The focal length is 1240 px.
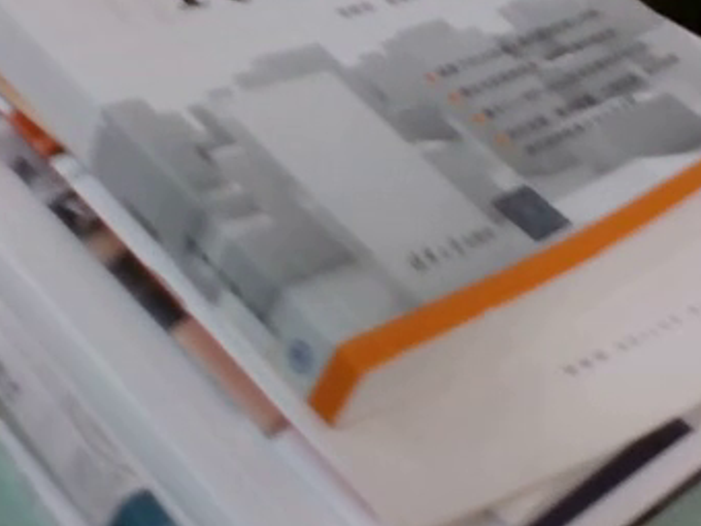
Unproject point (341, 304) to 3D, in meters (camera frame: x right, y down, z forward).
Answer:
(-0.002, 0.008, 0.245)

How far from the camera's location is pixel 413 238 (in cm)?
26.9

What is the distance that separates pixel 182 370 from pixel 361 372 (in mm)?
48

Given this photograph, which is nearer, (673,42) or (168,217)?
(168,217)

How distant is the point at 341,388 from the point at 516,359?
5.8 centimetres

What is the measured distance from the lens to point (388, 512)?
9.24 inches

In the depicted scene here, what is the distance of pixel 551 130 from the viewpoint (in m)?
0.318

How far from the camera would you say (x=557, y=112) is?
0.325 m

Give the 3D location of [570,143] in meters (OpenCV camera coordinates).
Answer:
(0.055, -0.030, 0.316)

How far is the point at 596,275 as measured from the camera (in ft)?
0.965

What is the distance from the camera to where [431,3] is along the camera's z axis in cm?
34.3

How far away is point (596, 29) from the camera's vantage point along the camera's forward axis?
0.361 meters

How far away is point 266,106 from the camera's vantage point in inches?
11.26

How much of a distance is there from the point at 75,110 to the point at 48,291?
40 mm

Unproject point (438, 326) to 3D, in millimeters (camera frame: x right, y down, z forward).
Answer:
(17, 13, 248)

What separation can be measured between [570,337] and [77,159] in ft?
0.395

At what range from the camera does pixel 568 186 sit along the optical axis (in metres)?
0.302

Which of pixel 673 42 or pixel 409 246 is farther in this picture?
pixel 673 42

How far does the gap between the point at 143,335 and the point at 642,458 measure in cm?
12.6

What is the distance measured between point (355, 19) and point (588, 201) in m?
0.077

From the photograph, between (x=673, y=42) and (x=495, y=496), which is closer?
(x=495, y=496)
